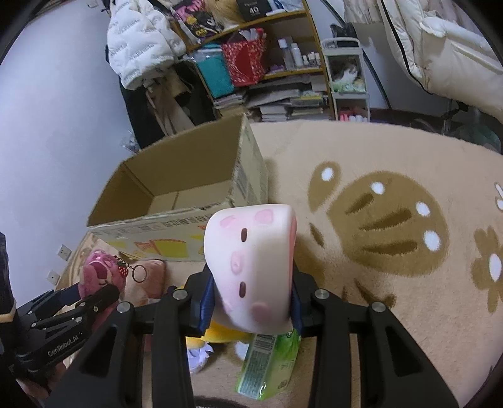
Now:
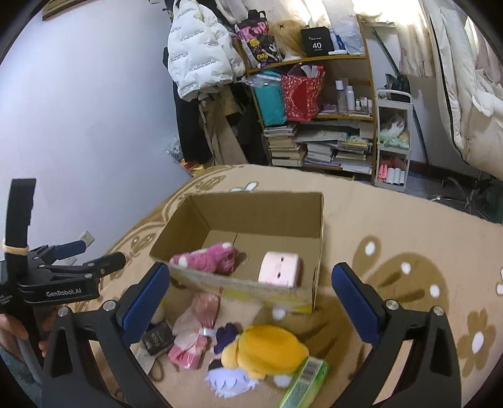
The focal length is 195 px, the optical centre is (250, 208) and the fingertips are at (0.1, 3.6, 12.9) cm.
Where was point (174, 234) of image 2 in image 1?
[111, 202]
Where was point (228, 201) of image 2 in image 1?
[156, 155]
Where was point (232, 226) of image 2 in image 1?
[171, 185]
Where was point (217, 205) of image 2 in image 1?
[148, 164]
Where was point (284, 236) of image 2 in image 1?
[224, 181]
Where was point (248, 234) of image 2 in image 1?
[188, 189]
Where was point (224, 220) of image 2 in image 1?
[161, 179]
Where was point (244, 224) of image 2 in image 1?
[180, 179]
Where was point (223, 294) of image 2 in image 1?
[164, 256]
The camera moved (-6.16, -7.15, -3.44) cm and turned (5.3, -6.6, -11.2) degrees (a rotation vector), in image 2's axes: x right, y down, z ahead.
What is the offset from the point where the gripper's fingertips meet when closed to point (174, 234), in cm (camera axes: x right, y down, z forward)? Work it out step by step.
Match in image 1: (111, 202)
Lens distortion: too large to triangulate
Estimated depth ≈ 32.4 cm
Right of the camera ≈ -13.5 cm
Down from the camera ≈ 4.7 cm
Offset = (right, down, depth) − fingertips = (-13.5, 4.7, 32.4) − (0.1, 3.6, 12.9) = (-13.6, 1.1, 19.5) cm
Between the fingers? no
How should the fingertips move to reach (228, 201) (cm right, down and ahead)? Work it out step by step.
Match in image 1: (156, 155)
Lens distortion: too large to triangulate
Estimated depth ≈ 33.5 cm
Right of the camera = (x − centre x) × depth ÷ focal length = (228 − 250) × 33.5 ÷ 195 = -3.8 cm
Down from the camera = (y − centre y) × depth ÷ focal length = (201 − 208) × 33.5 ÷ 195 = -1.2 cm
Offset = (right, down, depth) − fingertips = (-3.8, -1.2, 33.5) − (0.1, 3.6, 12.9) = (-3.9, -4.8, 20.6) cm
Between the fingers? no
